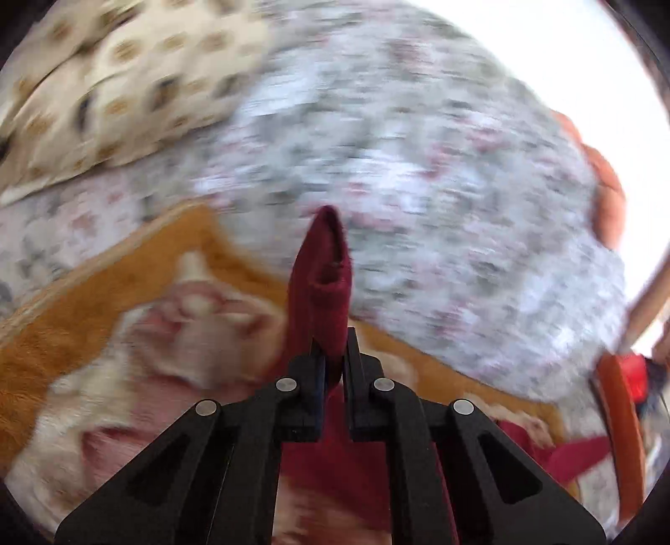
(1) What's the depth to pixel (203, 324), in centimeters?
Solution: 22.7
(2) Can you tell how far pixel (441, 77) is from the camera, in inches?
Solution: 11.9
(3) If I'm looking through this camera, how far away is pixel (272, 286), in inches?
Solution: 13.0
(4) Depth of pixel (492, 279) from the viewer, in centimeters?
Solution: 40.4
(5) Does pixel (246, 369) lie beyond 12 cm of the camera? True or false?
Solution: true
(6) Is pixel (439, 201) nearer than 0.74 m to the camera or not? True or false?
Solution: true
